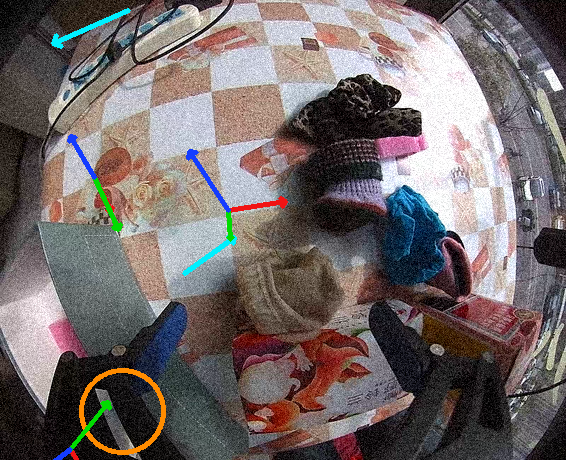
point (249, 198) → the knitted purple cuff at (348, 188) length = 8.1cm
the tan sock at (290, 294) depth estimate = 13.3cm
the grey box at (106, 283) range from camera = 12.4cm
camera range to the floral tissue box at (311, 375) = 12.6cm
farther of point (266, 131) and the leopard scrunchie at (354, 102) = Point (266, 131)
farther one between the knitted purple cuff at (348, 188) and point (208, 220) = Point (208, 220)
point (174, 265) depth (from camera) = 17.5cm
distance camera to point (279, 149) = 18.0cm
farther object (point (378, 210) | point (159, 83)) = Point (159, 83)
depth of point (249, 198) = 17.9cm
